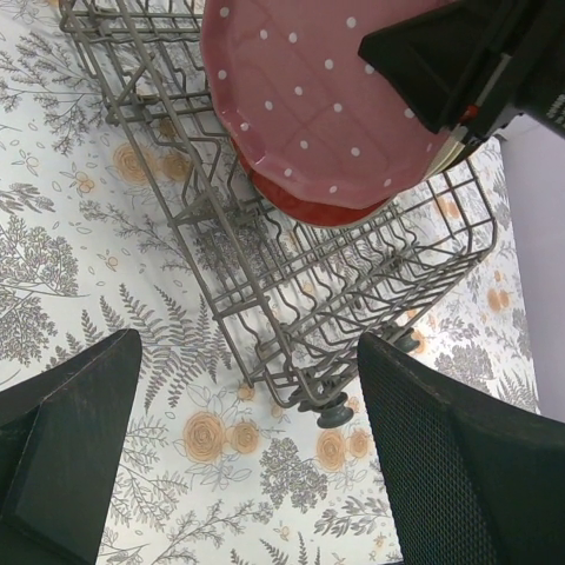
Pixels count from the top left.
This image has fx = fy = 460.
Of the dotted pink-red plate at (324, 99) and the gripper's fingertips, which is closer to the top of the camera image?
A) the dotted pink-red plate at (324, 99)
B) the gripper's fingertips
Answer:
A
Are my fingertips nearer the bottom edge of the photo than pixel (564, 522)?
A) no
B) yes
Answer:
A
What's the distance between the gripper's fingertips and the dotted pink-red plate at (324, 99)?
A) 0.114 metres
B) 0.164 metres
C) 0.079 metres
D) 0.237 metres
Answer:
D
